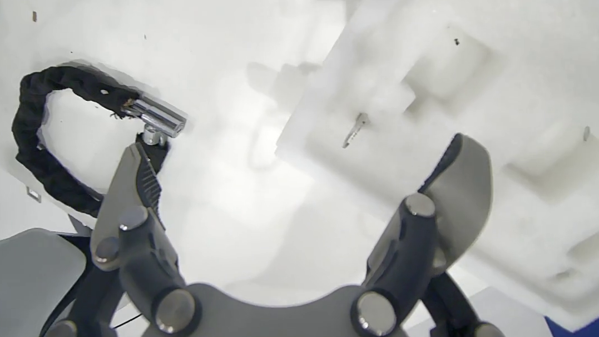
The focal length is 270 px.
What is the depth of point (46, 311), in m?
0.41
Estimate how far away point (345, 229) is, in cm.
26.5
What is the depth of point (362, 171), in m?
0.19
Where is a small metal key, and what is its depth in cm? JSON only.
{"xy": [353, 129], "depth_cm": 17.7}
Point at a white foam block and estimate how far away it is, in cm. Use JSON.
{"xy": [497, 79], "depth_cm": 14.2}
